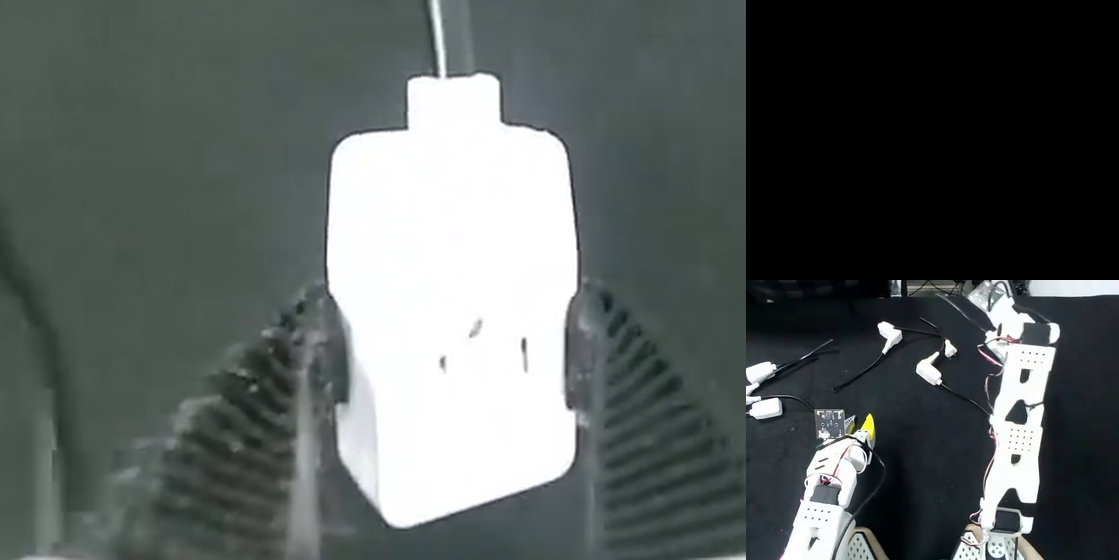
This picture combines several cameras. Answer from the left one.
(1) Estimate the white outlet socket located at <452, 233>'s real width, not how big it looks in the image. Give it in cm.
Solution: approx. 3.4cm
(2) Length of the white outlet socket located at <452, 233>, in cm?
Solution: approx. 6.3cm
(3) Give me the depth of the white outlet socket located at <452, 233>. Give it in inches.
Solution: approx. 4.8in
